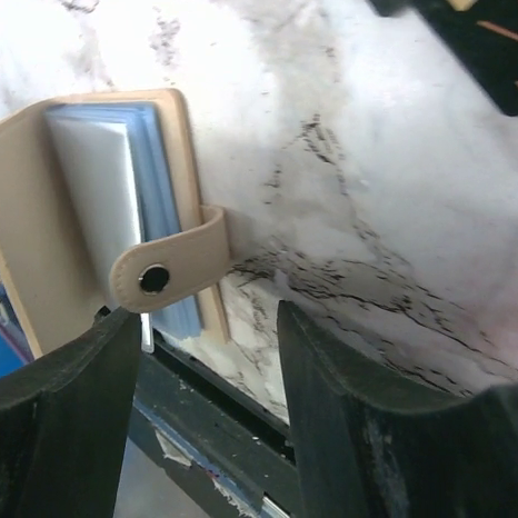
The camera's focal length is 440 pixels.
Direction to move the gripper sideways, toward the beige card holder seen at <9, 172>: left.
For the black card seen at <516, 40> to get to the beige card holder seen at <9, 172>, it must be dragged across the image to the left.
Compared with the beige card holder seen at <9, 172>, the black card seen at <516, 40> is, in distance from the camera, closer.
